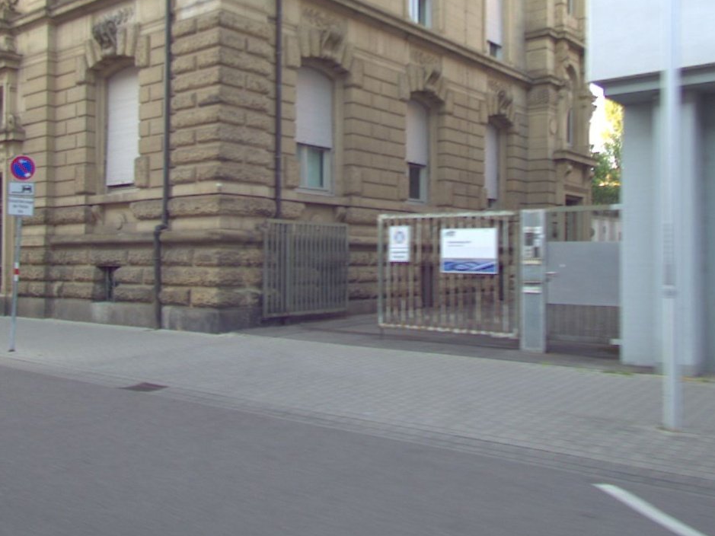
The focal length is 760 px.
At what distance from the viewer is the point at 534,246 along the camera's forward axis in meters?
11.7

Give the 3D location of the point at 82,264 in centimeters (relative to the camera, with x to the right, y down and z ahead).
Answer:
(-641, -7, 1728)

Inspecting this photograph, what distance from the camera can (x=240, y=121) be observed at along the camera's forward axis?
48.5 feet

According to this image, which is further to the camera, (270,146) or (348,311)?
(348,311)

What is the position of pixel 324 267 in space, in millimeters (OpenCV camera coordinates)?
(-740, -12, 16873)

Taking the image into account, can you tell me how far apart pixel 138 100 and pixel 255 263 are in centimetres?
458

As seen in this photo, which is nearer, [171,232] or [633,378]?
[633,378]

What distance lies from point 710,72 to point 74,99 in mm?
13927

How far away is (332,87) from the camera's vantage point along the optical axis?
18204 mm

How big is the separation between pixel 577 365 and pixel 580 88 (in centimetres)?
1949

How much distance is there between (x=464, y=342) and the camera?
13.2 metres

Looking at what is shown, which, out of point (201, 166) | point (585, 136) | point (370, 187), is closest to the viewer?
point (201, 166)

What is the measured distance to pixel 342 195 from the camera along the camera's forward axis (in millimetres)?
18148

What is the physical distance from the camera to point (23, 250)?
18.5 m

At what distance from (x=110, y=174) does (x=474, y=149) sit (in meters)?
10.8

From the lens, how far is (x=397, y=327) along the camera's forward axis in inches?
622

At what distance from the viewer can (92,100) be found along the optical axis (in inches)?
689

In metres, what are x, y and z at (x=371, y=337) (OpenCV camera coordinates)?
(0.23, 1.21, 13.78)

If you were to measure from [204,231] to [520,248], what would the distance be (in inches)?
240

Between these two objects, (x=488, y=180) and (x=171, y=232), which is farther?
(x=488, y=180)

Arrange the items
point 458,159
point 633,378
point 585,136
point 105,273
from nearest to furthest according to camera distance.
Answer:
point 633,378 → point 105,273 → point 458,159 → point 585,136

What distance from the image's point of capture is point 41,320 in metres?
18.0

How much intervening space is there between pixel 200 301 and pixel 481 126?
1216 centimetres
